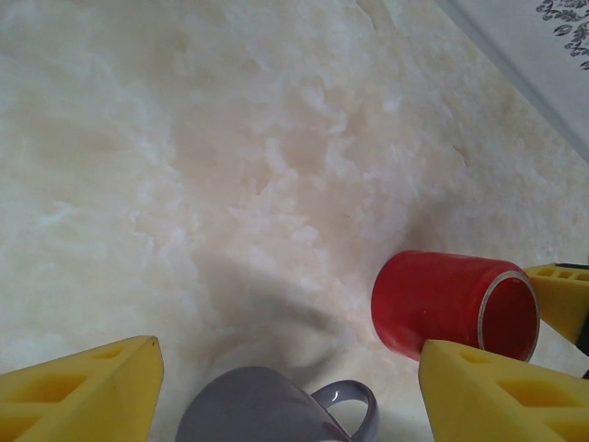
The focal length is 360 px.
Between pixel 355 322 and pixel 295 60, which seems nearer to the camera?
pixel 295 60

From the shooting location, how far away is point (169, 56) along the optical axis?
219 millimetres

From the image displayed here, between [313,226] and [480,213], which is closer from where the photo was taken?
[313,226]

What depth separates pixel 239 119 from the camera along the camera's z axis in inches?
9.44

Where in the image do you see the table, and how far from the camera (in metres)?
(185, 138), 0.222 metres

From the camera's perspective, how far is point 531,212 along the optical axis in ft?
1.325

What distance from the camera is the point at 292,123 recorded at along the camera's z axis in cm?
25.9

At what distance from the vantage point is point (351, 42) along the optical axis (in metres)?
0.286

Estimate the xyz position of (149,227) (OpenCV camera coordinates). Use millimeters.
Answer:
(-81, 2, 211)

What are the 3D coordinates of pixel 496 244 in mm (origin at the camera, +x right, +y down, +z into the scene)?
(215, 21, 371)

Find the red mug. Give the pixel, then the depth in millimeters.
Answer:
(433, 302), 245 millimeters

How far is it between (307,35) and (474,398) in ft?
0.867

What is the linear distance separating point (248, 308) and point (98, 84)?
0.525 feet

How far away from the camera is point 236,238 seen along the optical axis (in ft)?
0.777

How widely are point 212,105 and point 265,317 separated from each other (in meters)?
0.143

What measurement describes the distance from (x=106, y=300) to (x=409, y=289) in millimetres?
200

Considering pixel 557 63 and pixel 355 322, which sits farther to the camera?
pixel 557 63

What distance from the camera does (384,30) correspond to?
30.3 cm

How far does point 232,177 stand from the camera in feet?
0.776

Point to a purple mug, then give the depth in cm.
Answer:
[249, 409], 19.1 cm
